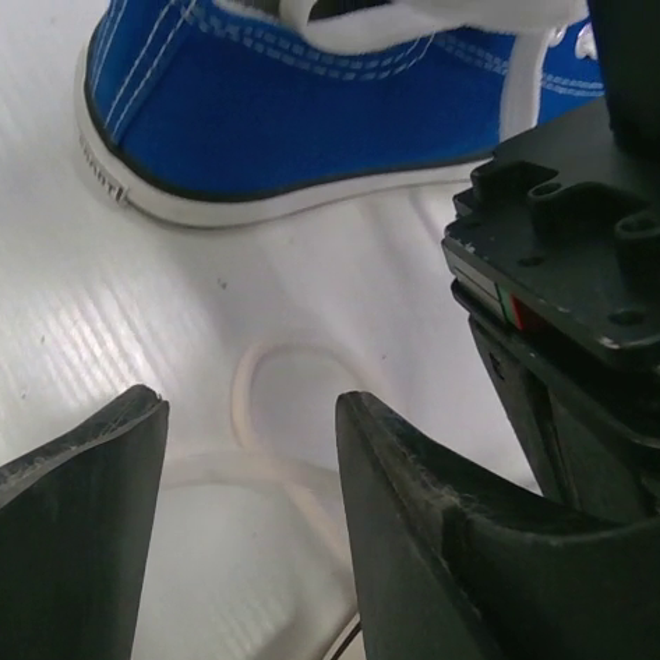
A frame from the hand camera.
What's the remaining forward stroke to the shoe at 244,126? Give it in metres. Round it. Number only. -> 0.04
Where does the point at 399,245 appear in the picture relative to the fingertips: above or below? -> Above
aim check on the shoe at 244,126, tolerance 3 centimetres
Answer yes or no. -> No
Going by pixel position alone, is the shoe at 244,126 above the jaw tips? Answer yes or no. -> Yes
